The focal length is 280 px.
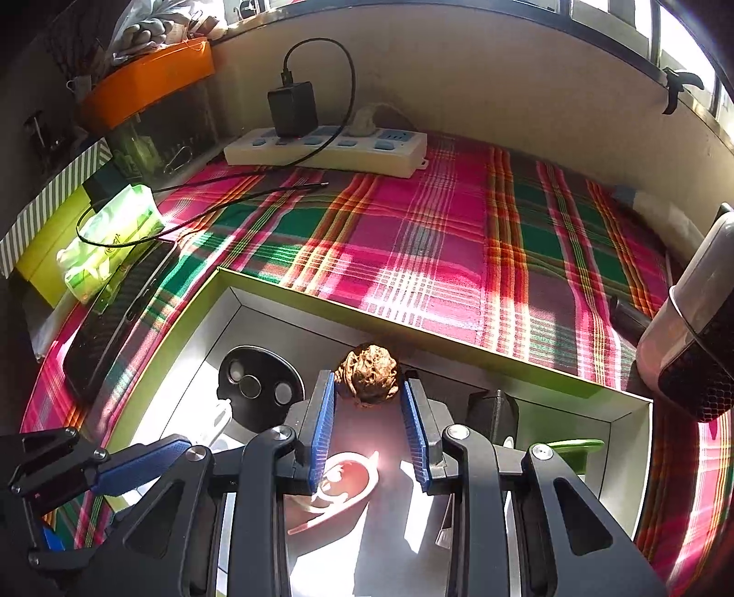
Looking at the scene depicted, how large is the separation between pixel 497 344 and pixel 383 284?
0.077 metres

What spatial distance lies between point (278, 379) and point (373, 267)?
0.322ft

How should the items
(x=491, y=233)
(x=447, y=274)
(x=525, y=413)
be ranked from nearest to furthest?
(x=525, y=413) < (x=447, y=274) < (x=491, y=233)

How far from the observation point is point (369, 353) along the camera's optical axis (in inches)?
4.45

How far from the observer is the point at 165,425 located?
0.122 metres

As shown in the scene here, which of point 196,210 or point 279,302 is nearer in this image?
point 279,302

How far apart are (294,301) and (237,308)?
5.6 cm

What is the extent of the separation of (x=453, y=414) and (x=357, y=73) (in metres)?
0.404

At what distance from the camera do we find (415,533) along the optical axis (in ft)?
0.304

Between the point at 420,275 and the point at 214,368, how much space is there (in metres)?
0.138

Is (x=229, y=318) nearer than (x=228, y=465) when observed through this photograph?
No

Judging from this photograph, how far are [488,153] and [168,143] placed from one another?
1.537ft

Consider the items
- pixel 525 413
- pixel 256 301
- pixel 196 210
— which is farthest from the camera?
pixel 196 210

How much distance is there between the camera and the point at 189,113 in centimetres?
31.3

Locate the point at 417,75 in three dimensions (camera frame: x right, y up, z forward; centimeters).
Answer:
(6.6, 29.7, 26.5)

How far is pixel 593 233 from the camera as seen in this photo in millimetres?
201

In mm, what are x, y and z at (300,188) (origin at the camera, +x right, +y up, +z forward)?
(-62, 115, 251)

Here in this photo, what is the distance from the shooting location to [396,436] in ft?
0.393

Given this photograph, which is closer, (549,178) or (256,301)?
(256,301)

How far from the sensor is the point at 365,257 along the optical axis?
0.618 ft

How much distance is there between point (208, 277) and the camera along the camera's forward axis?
19.0 centimetres

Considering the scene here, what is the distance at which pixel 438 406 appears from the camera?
93 mm

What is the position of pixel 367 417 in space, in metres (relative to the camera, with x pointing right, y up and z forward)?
(0.001, -0.051, 0.126)
